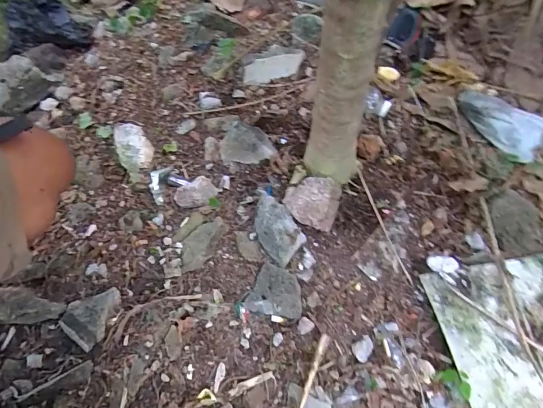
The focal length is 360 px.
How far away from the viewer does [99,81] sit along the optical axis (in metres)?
0.75

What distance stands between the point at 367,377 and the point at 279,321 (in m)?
0.16

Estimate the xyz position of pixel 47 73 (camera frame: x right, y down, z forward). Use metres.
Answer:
(-0.467, -0.272, 0.741)

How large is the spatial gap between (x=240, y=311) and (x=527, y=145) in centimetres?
60.7

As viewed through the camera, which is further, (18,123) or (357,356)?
(357,356)

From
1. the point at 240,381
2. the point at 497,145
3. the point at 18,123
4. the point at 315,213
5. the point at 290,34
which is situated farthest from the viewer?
the point at 290,34

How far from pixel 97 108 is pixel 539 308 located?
864mm

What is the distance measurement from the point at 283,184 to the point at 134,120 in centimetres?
32.4

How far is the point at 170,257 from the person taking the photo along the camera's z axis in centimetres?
59.1

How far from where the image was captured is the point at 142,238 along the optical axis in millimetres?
610

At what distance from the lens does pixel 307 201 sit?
23.31 inches

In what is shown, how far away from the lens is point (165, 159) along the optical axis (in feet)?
2.23

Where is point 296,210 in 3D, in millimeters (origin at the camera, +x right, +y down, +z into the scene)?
(41, 11, 586)

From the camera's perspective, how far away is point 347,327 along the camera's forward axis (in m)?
0.57

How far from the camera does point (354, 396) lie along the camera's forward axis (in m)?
0.52

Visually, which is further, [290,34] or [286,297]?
[290,34]

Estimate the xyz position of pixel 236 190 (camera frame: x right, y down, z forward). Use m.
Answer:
(-0.066, -0.026, 0.664)

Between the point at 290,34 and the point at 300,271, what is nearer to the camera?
the point at 300,271

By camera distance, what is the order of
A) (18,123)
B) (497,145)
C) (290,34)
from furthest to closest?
(290,34) > (497,145) > (18,123)

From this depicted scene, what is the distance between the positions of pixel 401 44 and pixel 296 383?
2.398 feet

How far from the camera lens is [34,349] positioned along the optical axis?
537 mm

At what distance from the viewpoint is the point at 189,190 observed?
2.038ft

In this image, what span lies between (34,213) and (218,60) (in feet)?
1.62
